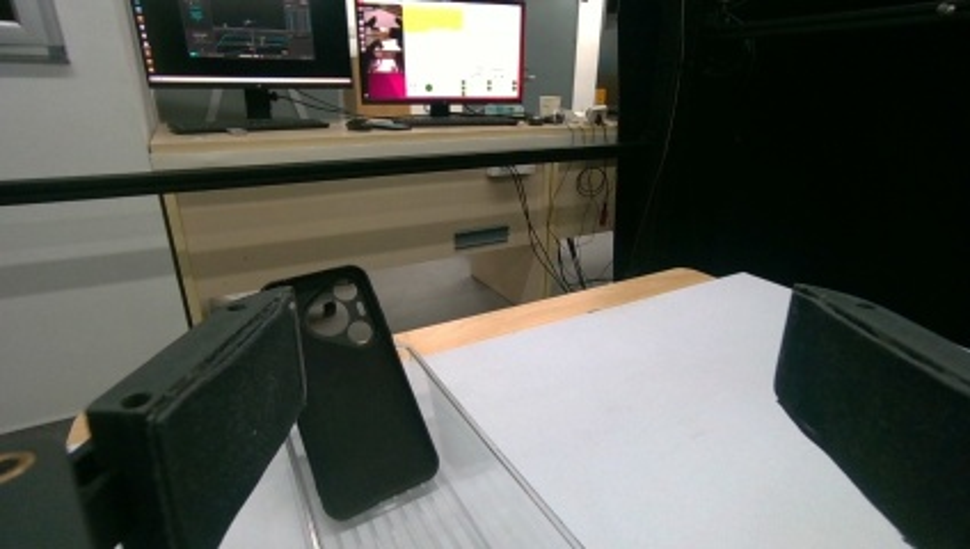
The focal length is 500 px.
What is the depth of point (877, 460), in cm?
7.2
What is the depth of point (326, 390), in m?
0.335
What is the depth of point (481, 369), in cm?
48.0
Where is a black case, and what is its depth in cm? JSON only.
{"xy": [371, 456], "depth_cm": 32.7}
